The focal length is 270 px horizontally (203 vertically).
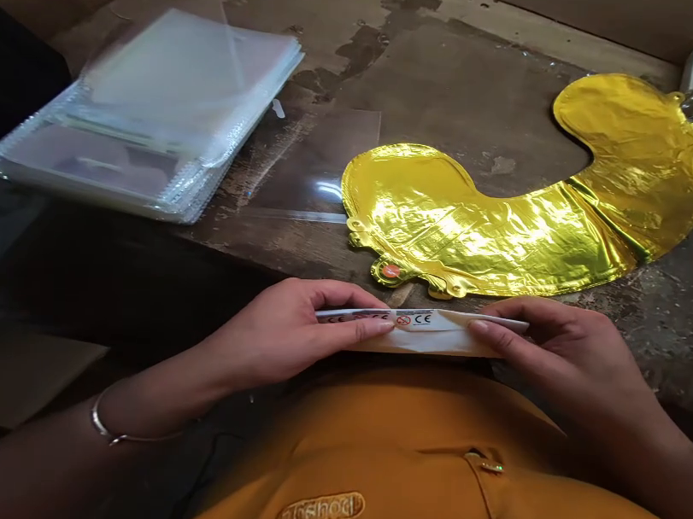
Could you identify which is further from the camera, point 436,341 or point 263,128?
point 263,128

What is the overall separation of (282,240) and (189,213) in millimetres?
81

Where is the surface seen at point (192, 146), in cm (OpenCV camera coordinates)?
(-12.3, -12.1, 24.8)

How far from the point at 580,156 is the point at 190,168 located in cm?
39.8

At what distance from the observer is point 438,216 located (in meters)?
0.261

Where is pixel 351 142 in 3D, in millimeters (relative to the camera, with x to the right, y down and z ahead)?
(6, -165, 303)

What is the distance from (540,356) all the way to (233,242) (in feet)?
0.869

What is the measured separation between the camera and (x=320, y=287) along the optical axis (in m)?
0.181

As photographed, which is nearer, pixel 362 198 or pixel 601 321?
pixel 601 321

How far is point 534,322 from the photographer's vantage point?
0.159 meters

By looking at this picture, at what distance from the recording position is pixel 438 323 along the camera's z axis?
0.185 metres

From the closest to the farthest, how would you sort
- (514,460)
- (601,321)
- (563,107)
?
(601,321), (514,460), (563,107)

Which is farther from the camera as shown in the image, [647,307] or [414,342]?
[647,307]

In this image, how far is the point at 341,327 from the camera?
172 mm

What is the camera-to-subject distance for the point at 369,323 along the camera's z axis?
180 mm

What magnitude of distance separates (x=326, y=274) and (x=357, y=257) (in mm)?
36

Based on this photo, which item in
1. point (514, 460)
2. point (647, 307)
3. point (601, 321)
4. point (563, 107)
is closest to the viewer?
point (601, 321)

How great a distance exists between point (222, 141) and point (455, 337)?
28.1cm

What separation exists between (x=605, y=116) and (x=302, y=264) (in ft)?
1.354

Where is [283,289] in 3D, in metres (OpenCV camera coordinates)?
(-0.039, 0.025, 0.177)

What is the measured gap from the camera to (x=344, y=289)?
18.7cm

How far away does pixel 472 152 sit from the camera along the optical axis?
29.4 cm

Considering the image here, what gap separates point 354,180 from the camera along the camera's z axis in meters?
0.273
